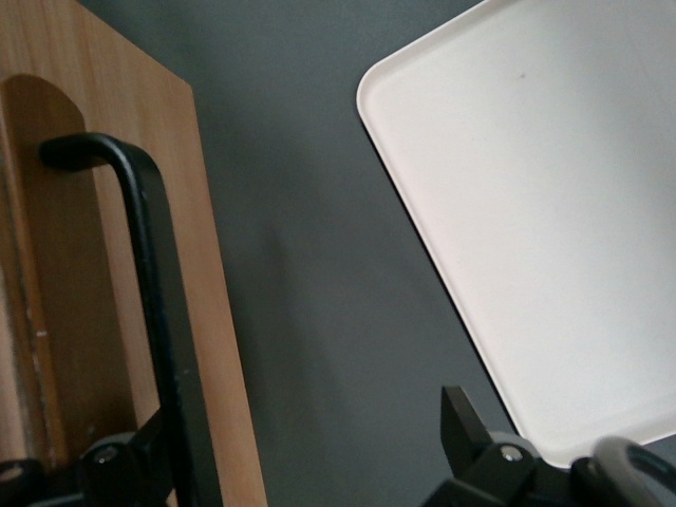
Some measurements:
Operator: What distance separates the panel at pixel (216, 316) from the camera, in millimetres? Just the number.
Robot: 211
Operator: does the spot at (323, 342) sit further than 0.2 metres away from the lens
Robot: Yes
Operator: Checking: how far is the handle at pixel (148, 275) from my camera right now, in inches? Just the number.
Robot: 4.2
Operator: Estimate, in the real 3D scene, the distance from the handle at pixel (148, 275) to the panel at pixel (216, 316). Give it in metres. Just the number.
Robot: 0.110
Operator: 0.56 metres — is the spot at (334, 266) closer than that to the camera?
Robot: Yes
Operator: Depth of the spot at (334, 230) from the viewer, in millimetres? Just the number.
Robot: 381
